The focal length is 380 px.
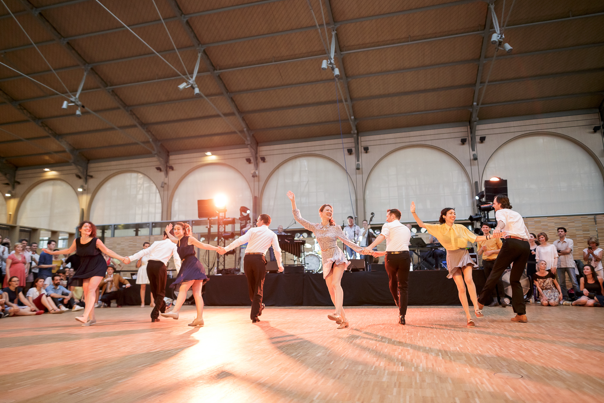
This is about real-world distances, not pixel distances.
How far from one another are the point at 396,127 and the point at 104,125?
12350mm

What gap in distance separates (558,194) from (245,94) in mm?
12183

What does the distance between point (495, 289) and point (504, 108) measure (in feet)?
31.2

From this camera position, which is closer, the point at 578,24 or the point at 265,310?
the point at 265,310

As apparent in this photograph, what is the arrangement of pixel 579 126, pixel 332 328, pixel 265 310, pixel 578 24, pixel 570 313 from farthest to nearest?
pixel 579 126 > pixel 578 24 > pixel 265 310 > pixel 570 313 > pixel 332 328

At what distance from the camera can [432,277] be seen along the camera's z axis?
25.1 ft

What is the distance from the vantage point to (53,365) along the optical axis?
258 cm

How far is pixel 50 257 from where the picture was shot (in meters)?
9.41

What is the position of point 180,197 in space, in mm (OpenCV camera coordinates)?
(-5552, -167, 17264)

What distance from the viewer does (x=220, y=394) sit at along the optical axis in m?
1.83

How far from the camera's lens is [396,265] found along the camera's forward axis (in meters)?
4.94

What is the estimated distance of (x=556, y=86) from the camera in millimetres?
13275

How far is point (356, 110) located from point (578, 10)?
7303mm

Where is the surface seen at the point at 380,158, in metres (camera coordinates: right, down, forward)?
(3.25, -1.76, 15.61)

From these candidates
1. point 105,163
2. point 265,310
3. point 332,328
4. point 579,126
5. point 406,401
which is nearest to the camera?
point 406,401

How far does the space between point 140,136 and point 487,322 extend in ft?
51.7

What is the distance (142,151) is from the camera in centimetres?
1762

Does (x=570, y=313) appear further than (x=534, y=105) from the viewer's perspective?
No

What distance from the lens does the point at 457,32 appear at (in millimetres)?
11757

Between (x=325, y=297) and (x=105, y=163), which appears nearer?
(x=325, y=297)

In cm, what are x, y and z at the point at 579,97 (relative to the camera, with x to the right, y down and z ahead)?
(989, -371, 1357)

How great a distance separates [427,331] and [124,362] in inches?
118

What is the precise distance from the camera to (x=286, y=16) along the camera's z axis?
11608 mm
